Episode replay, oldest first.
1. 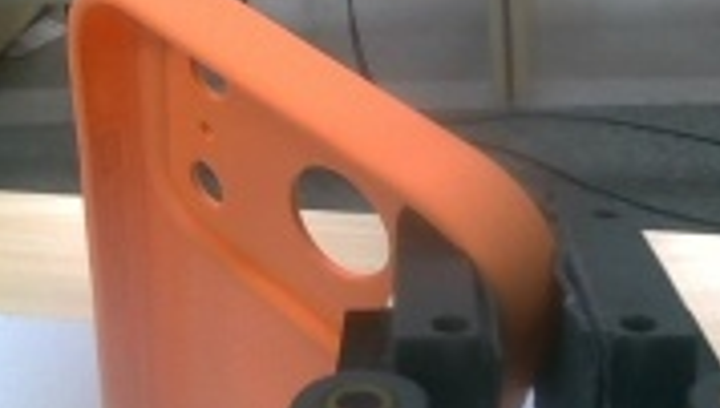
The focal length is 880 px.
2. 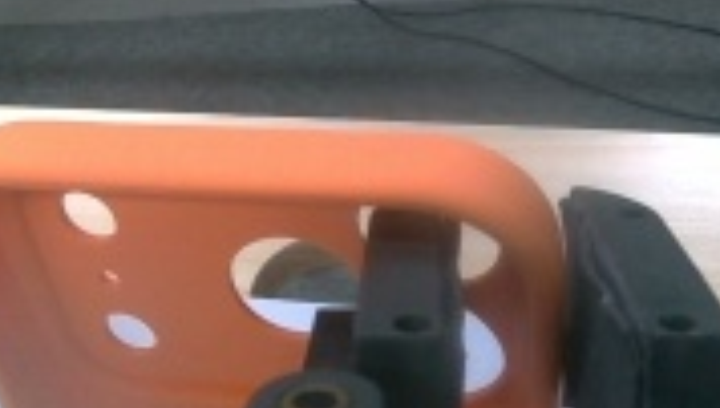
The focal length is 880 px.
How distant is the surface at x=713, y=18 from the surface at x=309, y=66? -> 68.9cm
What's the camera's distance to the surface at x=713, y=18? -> 143.9cm
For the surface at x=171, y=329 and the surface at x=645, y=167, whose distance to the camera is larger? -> The surface at x=645, y=167
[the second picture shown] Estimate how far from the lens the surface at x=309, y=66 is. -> 151.5cm
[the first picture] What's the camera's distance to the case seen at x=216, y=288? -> 14.9cm
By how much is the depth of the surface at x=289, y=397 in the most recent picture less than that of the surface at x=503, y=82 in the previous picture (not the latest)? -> 153.7cm
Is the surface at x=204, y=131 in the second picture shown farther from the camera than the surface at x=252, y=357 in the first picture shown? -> No
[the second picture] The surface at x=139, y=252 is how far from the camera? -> 9.4cm
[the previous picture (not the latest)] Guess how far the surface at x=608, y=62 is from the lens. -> 168.8cm
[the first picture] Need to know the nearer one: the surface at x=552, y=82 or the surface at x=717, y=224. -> The surface at x=717, y=224
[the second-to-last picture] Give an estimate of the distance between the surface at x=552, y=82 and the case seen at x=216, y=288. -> 160.5cm
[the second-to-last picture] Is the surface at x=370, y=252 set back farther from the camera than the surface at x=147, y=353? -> Yes
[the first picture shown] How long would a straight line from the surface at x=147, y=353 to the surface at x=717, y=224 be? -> 135.2cm
